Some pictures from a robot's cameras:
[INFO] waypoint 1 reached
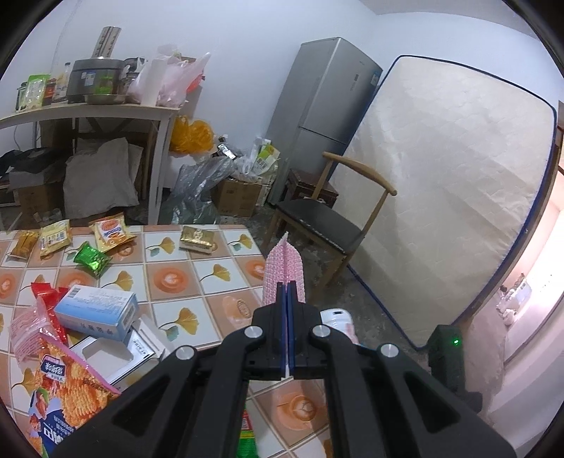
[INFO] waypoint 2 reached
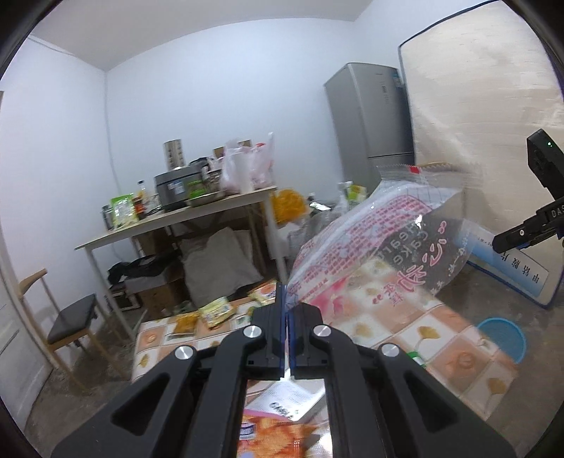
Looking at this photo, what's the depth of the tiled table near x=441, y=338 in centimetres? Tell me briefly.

Roughly 28.9 centimeters.

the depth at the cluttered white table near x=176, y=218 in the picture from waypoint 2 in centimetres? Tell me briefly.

Estimated at 89.3 centimeters.

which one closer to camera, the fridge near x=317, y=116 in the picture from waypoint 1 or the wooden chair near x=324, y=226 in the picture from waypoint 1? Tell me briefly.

The closer one is the wooden chair.

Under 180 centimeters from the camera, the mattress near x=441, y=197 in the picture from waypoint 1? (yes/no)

Yes.

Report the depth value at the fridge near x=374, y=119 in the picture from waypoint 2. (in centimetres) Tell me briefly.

Roughly 149.7 centimeters.

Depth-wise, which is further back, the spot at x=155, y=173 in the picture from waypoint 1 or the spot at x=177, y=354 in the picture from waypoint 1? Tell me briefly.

It would be the spot at x=155, y=173 in the picture from waypoint 1.

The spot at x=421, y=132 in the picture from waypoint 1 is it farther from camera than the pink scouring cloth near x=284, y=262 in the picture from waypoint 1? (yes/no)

Yes.

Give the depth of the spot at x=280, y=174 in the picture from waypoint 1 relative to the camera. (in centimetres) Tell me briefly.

I'd estimate 171.1 centimeters.

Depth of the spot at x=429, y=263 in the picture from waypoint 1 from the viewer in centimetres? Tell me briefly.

That's 104.0 centimeters.

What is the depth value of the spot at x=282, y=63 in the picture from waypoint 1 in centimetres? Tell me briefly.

It's about 157.8 centimeters away.

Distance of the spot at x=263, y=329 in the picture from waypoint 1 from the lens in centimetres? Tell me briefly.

About 8.0 centimeters.

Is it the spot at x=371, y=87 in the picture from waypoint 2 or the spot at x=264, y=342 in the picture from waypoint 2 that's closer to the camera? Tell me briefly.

The spot at x=264, y=342 in the picture from waypoint 2.

